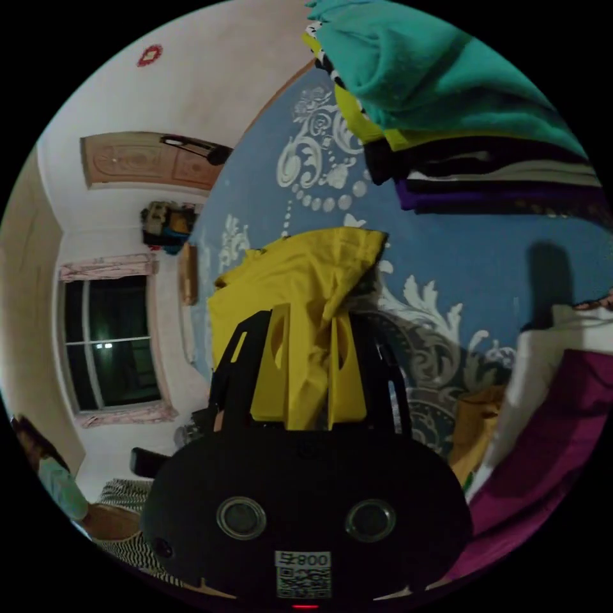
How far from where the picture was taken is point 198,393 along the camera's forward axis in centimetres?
354.8

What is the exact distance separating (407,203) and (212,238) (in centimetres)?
89.8

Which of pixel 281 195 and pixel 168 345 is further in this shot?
pixel 168 345

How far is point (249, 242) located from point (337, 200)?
306mm

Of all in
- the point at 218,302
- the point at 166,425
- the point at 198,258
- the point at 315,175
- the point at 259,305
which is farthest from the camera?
the point at 166,425

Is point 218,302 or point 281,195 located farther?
point 218,302

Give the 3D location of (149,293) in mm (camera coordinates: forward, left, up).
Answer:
(3020, 3529, 452)

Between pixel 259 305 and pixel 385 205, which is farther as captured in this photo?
pixel 259 305

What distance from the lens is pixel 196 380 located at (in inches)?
139.63

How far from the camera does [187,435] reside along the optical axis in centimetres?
288.3

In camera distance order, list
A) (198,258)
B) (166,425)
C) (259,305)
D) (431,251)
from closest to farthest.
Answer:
(431,251) < (259,305) < (198,258) < (166,425)

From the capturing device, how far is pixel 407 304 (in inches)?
7.35

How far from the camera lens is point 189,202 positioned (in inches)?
109.00

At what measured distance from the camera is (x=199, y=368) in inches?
53.56

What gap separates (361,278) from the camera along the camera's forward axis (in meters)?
0.229

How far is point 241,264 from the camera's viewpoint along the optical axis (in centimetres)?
52.0

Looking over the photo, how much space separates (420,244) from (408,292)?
0.181 ft

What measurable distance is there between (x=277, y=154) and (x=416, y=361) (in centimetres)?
52.4

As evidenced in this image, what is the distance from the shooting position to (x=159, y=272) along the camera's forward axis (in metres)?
3.142

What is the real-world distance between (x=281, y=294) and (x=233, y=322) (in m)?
0.311

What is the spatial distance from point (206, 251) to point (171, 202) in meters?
3.306

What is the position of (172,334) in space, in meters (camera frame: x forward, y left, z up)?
(3.313, 3.030, -0.467)

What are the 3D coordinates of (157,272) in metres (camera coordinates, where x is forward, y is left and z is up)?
(3.114, 3.389, 0.915)
